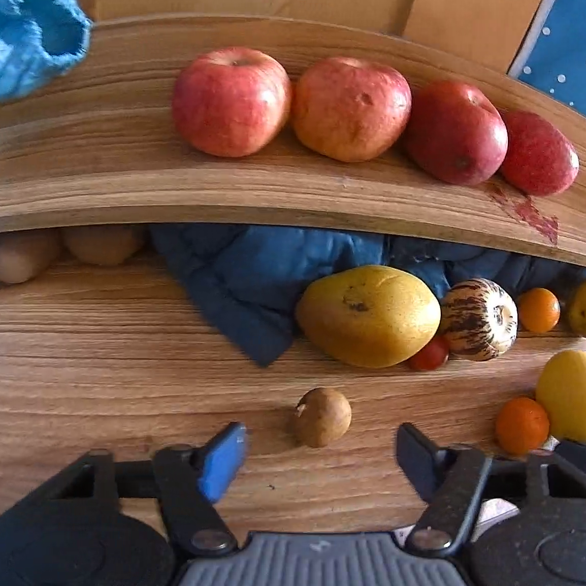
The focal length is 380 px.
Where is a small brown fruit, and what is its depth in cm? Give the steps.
Location: (322, 418)
Opposite edges: (294, 432), (347, 401)
Apparent span = sqrt((347 - 294)^2 + (432 - 401)^2) = 61 px
Physical span: about 2.9 cm
Depth = focal length * physical span / apparent span = 380 * 2.9 / 61 = 18.1 cm
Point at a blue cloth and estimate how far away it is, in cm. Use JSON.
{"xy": [246, 277], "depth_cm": 18.5}
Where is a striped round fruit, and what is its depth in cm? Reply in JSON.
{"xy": [480, 315], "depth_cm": 19.0}
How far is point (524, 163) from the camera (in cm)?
20.9
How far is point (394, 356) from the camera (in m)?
0.18
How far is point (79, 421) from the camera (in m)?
0.16
